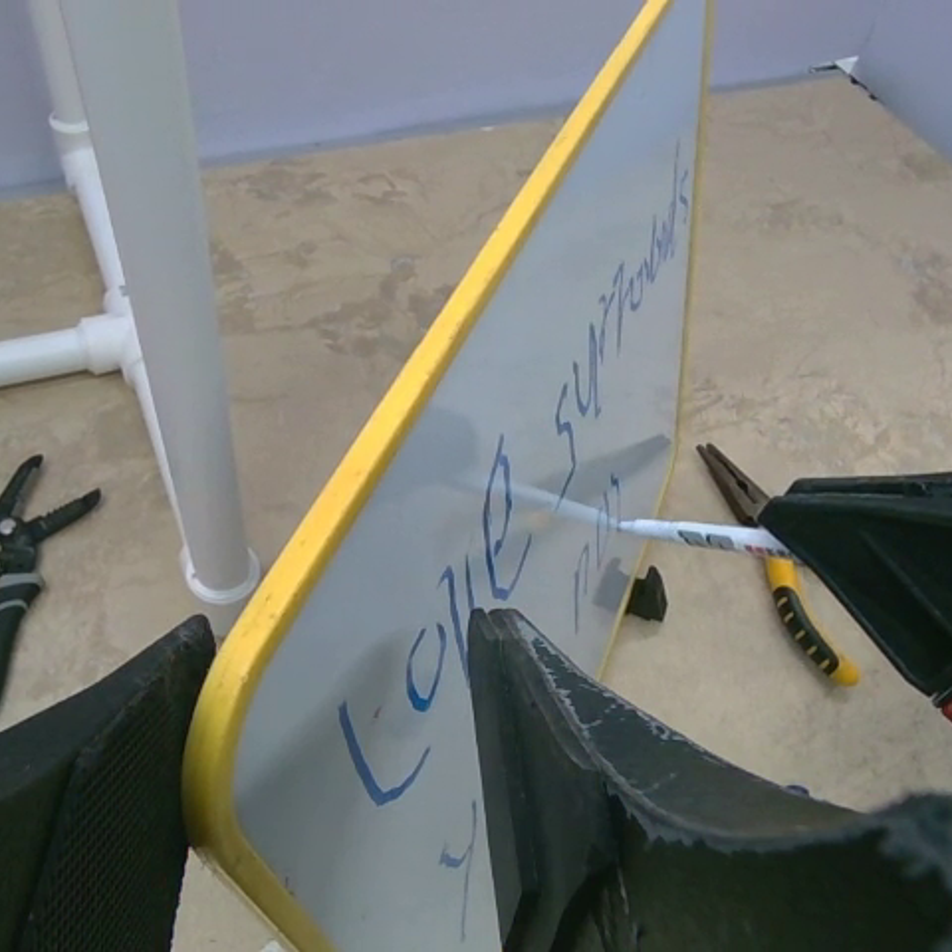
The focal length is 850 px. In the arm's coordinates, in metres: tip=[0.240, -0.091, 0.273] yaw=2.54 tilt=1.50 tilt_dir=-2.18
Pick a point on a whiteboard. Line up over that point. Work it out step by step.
Whiteboard: pixel (514, 441)
Spot straight below the gripper: (355, 623)
Offset right in the image ≈ 0.038 m
Offset up in the image ≈ 0.066 m
Image right, in the arm's axes = (cos(yaw), sin(yaw)) = (cos(2.54), sin(2.54)) = (-0.824, 0.566)
Image up, in the arm's axes = (-sin(yaw), cos(yaw)) = (-0.566, -0.824)
Move = offset right * image right + offset up * image up = 0.038 * (-0.824, 0.566) + 0.066 * (-0.566, -0.824) = (-0.069, -0.033) m
Goal = tip + move = (0.240, -0.091) + (-0.069, -0.033) = (0.171, -0.124) m
Length of the move = sqrt((-0.069)^2 + (-0.033)^2) = 0.076 m
Lined up already (within 0.02 m)? 0.076 >= 0.02, so no
